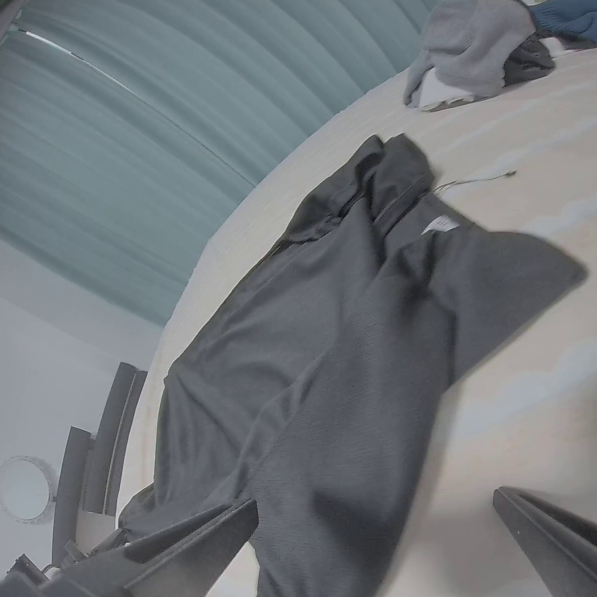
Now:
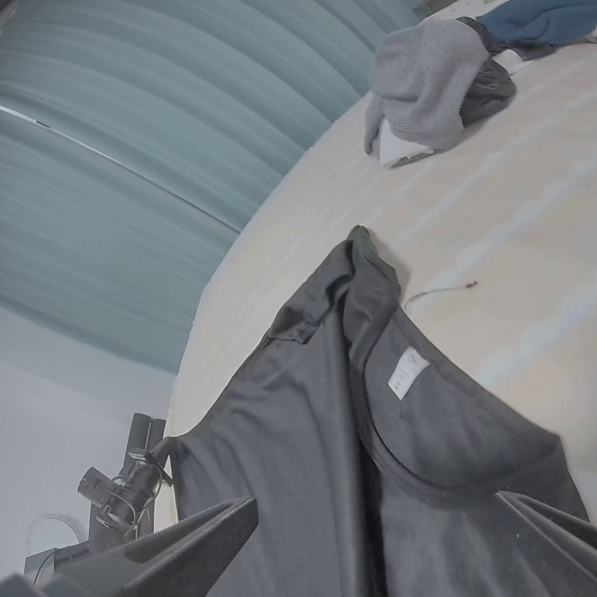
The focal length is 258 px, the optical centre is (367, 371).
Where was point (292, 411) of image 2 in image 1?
[298, 302]
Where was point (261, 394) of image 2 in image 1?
[264, 297]
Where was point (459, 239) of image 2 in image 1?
[497, 149]
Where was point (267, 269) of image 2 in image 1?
[285, 201]
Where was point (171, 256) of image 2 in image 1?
[182, 203]
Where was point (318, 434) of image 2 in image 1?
[328, 313]
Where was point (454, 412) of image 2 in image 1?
[495, 265]
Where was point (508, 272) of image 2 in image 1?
[546, 166]
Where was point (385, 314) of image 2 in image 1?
[415, 192]
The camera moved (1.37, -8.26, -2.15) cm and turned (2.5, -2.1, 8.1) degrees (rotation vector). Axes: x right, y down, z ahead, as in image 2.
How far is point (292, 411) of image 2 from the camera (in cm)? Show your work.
In image 1: (298, 302)
Lens distortion: small
Corrected for the turn = (298, 302) rotated by (-2.5, 2.1, -8.1) degrees = (301, 324)
Disparity in y = 324 - 411 = -87 px
Pixels from centre = 324 - 371 = -47 px
Depth = (focal length * move down - pixels from centre * move ahead) / disparity = (258 * (-8.26) - (-47) * (-2.15)) / (-87) = (-2131.08 - 101.05) / (-87) = -2232.13 / (-87) = 25.7 cm
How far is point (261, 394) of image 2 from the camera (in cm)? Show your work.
In image 1: (264, 297)
Lens distortion: too large to triangulate
Depth: about 30.6 cm
